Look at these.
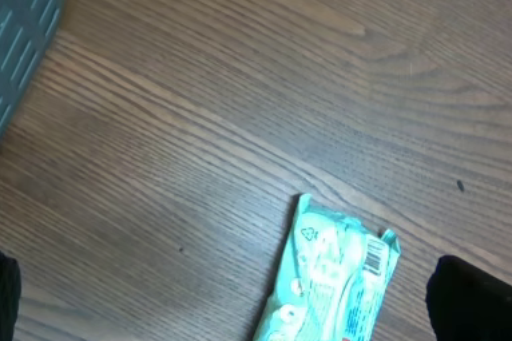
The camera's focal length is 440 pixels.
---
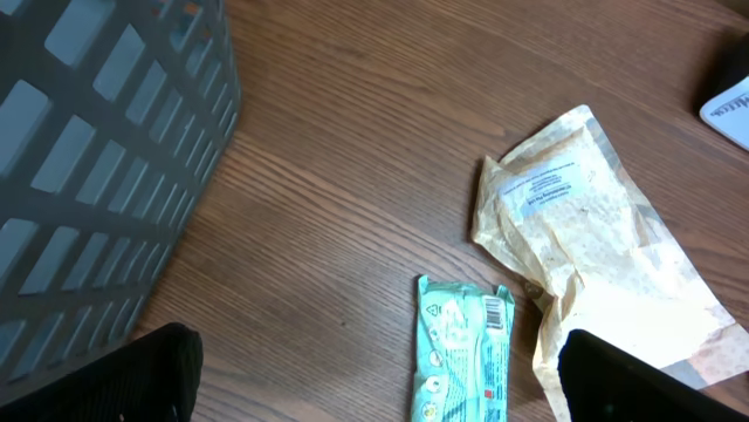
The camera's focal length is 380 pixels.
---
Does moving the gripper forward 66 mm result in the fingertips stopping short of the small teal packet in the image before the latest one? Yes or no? Yes
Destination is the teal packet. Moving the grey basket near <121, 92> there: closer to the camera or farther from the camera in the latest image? Farther
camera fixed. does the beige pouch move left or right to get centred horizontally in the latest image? Left
